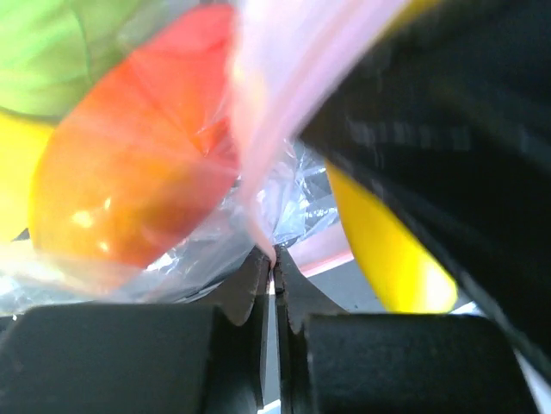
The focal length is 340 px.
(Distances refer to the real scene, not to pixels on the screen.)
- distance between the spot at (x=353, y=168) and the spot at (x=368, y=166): 0.004 m.
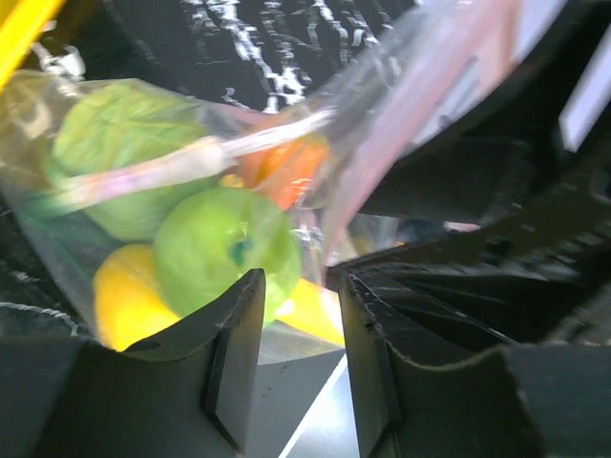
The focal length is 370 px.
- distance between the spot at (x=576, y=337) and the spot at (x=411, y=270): 0.050 m.
